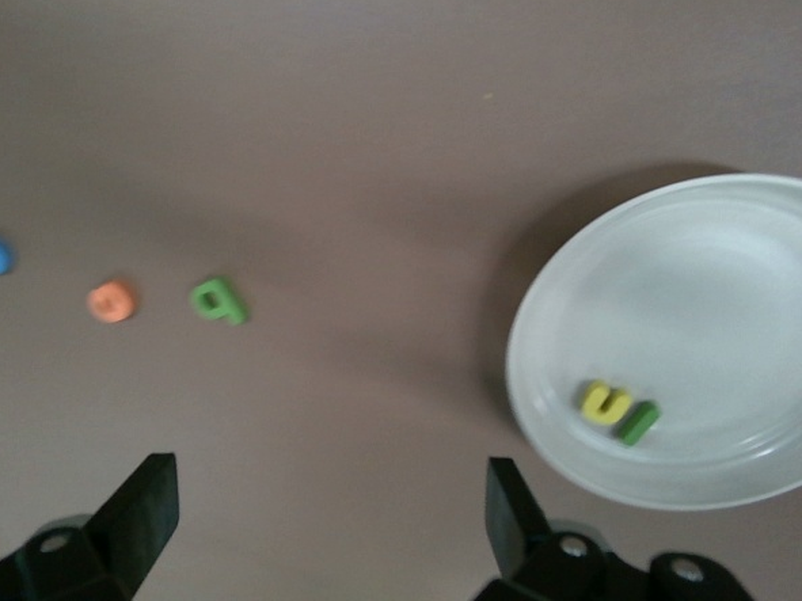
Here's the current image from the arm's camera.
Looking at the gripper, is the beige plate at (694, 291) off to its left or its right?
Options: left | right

right

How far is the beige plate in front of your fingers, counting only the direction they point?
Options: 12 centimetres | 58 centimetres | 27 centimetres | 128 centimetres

12 centimetres

